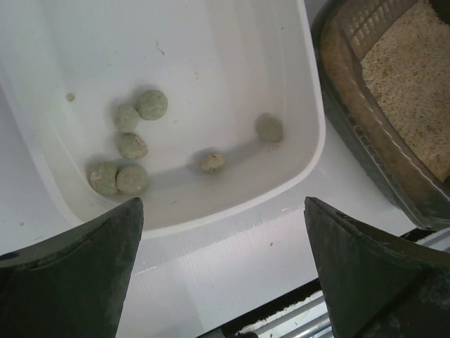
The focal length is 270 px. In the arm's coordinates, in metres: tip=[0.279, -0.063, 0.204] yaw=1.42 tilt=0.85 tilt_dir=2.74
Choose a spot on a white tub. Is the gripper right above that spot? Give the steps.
White tub: pixel (228, 63)
Going straight down, the gripper lands at: (182, 175)
Offset right in the picture ≈ 0.059 m
Offset up in the picture ≈ 0.137 m
Picture right, in the arm's axes = (cos(yaw), sin(yaw)) = (cos(1.42), sin(1.42)) = (0.150, 0.989)
Picture up, in the arm's axes = (-sin(yaw), cos(yaw)) = (-0.989, 0.150)
Move = offset right · picture right + offset up · picture up = 0.059 · (0.150, 0.989) + 0.137 · (-0.989, 0.150) = (-0.127, 0.079) m
Goal = tip + move = (0.279, -0.063) + (-0.127, 0.079) = (0.152, 0.016) m
Length of the move = √((-0.127)² + 0.079²) = 0.150 m
Lined up (within 0.02 m)? 0.150 ≥ 0.02, so no
